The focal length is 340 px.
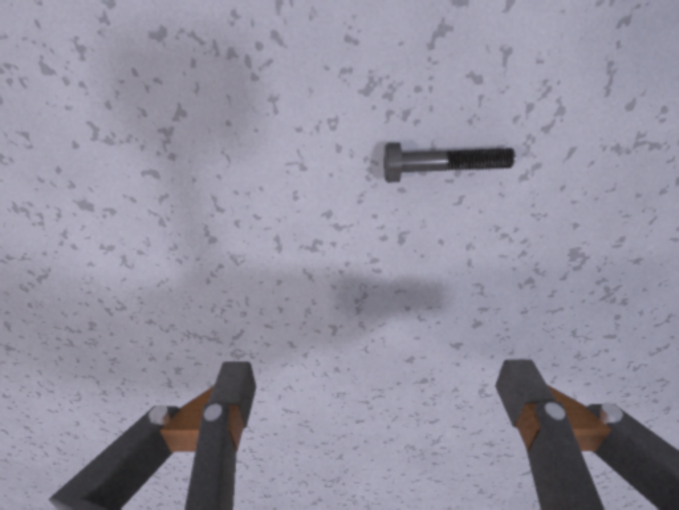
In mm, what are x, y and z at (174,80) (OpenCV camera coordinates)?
(-61, -64, 126)

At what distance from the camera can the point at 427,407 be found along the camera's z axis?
23.0 cm

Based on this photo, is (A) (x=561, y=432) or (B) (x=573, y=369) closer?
(A) (x=561, y=432)

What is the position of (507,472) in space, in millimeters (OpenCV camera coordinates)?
(135, 174, 275)

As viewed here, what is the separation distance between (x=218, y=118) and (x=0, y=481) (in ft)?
1.315

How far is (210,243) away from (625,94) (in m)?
0.178

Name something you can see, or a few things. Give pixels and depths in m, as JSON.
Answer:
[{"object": "bolt", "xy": [442, 161], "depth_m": 0.128}]

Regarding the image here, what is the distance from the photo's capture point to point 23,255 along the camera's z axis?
171 millimetres

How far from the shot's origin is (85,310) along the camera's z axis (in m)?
0.190

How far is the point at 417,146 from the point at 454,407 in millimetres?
178

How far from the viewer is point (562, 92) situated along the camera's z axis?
125mm

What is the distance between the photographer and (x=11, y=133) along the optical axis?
138 millimetres

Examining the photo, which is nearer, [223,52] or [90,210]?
[223,52]

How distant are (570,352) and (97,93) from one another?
0.263 m

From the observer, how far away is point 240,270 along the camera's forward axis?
172 millimetres

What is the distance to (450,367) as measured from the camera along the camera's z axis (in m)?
0.208

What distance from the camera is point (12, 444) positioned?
27.1cm
